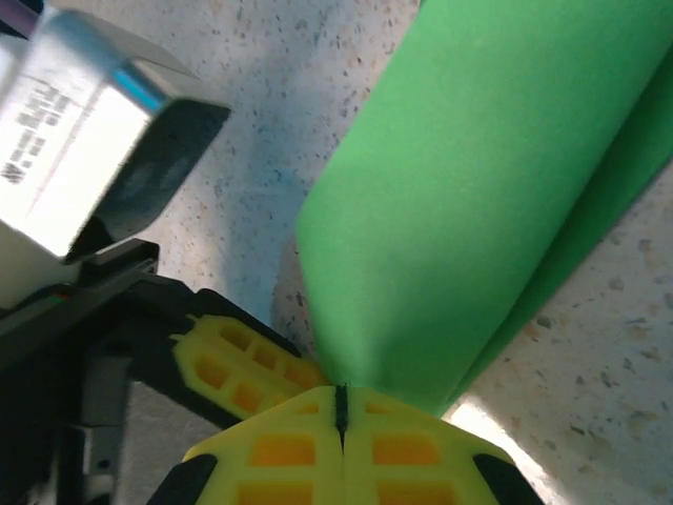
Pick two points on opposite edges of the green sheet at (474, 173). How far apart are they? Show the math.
Physical span ≈ 6.4 cm
Opposite edges: (364, 108), (593, 245)
Span in the image = √((593 - 364)² + (245 - 108)²) = 267 px
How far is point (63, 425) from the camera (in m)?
0.097
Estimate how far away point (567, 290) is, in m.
0.082
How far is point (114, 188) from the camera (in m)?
0.083
